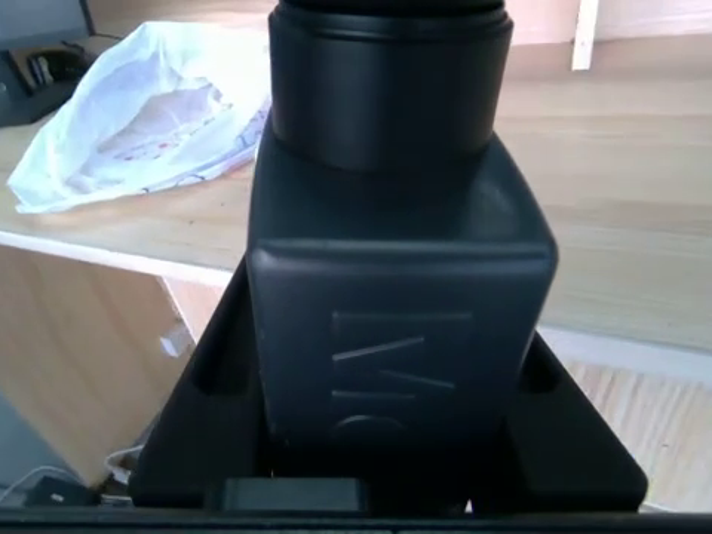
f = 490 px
From the camera's point of view, which is nearer: point (46, 380) or point (620, 355)? Tell me briefly.
Answer:
Going with point (620, 355).
Determine whether point (241, 89) is positioned at a distance of less than 1 m from the camera. True or false?
Answer:
true
Compared with point (601, 263), is point (117, 245) closer to the camera? True or false?
Answer:
false
In terms of distance from the camera, does point (103, 370) exceed point (269, 393)? True or false?
Answer:
true
I need the actual distance from point (46, 380) to point (241, 89), not the on-screen one. Give it in metres. Round it. Tell me briefly.
Answer:
Approximately 0.93 m.
